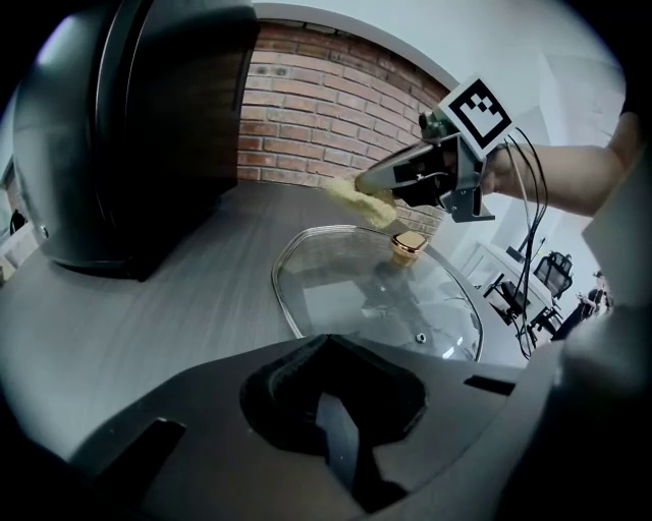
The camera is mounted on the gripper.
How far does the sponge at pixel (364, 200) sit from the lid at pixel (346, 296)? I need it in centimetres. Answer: 11.3 centimetres
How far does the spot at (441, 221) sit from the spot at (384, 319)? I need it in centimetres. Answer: 105.5 centimetres
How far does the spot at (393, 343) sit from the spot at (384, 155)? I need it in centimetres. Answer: 73.7 centimetres
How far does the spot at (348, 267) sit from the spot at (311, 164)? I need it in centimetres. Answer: 53.8 centimetres
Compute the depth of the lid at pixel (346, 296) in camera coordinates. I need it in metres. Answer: 0.171 metres
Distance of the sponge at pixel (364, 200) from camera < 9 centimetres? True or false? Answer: false
